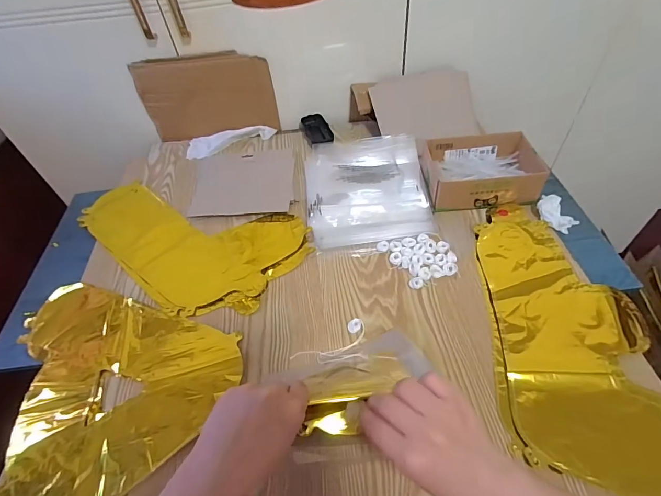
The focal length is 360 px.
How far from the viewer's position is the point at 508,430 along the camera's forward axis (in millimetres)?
422

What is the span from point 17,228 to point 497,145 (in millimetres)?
1175

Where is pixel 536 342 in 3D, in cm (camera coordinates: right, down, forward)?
(27.5, 12.6, 48.3)

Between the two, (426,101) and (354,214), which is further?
(426,101)

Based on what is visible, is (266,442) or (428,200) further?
(428,200)

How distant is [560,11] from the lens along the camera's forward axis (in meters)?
0.79

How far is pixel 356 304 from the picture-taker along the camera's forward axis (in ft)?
1.80

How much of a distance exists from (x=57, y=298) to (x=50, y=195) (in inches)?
22.65

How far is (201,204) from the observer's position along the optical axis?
72.3 centimetres

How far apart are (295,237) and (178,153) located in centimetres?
40.1

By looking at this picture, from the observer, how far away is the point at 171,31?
69.7 centimetres

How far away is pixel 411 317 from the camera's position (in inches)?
20.69

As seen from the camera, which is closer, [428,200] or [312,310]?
[312,310]

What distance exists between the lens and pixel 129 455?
43.6 cm

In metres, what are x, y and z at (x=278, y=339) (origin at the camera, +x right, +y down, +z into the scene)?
(-0.074, 0.131, 0.520)

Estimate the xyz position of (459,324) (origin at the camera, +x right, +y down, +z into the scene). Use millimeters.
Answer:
(183, 109, 515)

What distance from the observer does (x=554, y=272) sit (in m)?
0.55

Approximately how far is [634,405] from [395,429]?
0.34 metres

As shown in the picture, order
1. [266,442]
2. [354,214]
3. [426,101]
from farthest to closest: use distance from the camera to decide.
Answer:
[426,101], [354,214], [266,442]

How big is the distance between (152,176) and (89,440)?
520 mm

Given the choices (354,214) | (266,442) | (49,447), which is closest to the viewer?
(266,442)

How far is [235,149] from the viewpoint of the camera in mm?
820

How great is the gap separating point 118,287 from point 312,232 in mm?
331
